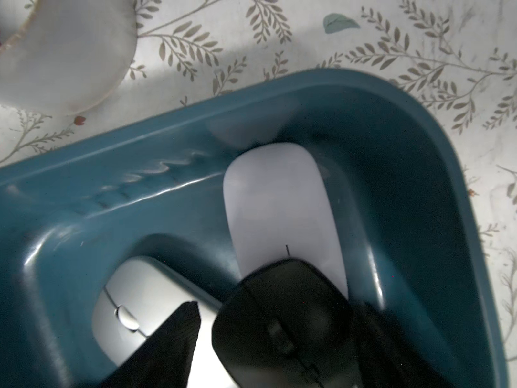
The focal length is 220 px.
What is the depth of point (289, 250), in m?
0.110
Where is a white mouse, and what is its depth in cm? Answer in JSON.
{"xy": [144, 293], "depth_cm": 11.7}
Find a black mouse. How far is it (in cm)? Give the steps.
Location: (282, 340)
Endpoints: (214, 323), (350, 323)
Size in pixels = 350 − 214 = 136 px
Real size ≈ 6.1 cm
Distance = focal length × real size ÷ size in pixels = 220 × 6.1 ÷ 136 = 9.9 cm
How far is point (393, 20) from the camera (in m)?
0.136
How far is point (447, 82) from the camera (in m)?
0.139
